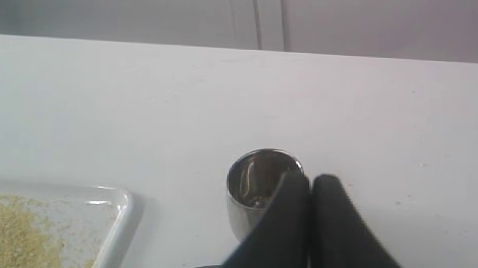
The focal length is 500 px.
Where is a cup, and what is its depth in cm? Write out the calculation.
Pixel: (249, 189)
Edges: (229, 212), (283, 152)
Apparent size = sqrt((283 - 229)^2 + (212 - 152)^2) = 81 px
Physical size ≈ 7.3 cm
Distance from the camera = focal length * physical size / apparent size = 500 * 7.3 / 81 = 45.1 cm
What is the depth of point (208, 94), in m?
0.665
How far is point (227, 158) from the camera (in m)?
0.573
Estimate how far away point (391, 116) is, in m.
0.618
